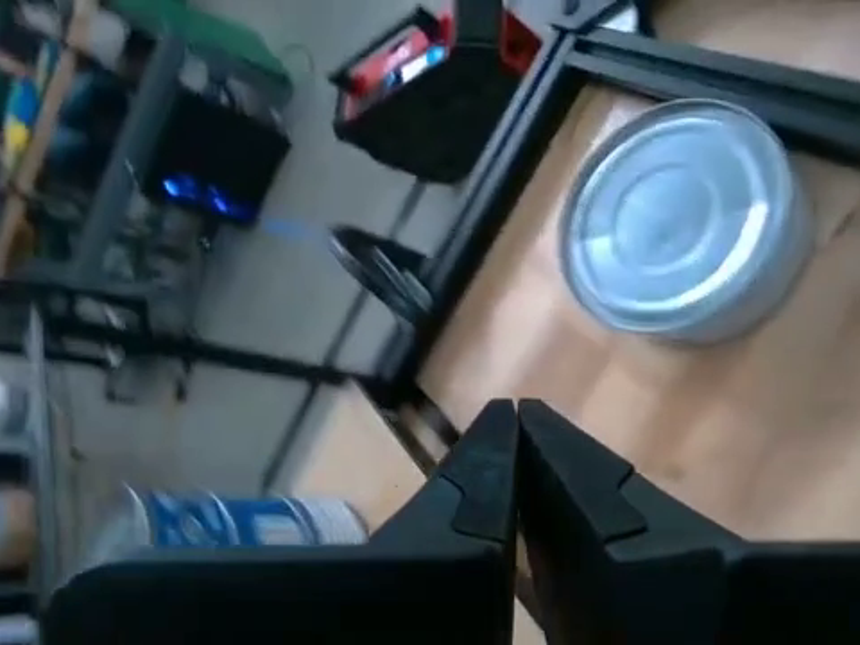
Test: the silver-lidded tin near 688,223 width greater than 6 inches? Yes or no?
no
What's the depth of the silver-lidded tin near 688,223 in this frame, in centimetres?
Estimated at 20.1 centimetres.
